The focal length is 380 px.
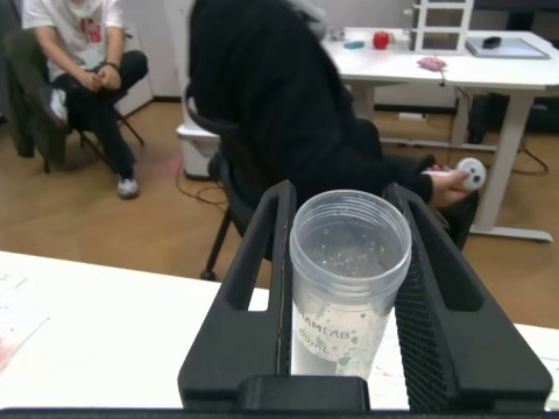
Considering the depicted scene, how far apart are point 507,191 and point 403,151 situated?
69.9cm

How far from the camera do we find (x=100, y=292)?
0.505 meters

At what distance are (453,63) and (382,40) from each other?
1.295 ft

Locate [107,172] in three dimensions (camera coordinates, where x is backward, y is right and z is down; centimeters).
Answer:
(-239.3, -104.1, -22.3)

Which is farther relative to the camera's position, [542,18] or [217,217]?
[542,18]

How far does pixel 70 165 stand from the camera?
8.191 ft

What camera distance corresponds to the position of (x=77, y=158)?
8.446ft

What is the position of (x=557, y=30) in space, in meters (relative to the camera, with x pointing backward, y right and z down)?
(-2.321, 1.819, -1.173)

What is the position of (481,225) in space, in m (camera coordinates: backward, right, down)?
(-1.613, 0.903, 0.070)

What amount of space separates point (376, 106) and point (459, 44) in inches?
63.43

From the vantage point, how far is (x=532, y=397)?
0.090m

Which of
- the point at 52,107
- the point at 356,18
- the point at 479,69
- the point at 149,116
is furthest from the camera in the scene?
the point at 149,116

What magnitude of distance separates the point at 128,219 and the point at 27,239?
45.0cm

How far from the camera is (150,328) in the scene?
44.8 centimetres

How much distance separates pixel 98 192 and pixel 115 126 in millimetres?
390

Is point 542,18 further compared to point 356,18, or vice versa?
point 356,18

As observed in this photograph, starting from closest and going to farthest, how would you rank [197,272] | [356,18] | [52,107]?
[197,272] → [52,107] → [356,18]

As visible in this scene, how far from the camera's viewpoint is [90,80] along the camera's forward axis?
6.201 feet

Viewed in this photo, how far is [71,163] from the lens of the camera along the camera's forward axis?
99.55 inches

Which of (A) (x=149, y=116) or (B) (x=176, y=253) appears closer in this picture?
(B) (x=176, y=253)

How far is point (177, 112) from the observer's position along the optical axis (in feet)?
10.739

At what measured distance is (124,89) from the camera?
83.54 inches

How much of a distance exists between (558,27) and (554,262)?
1.768 meters
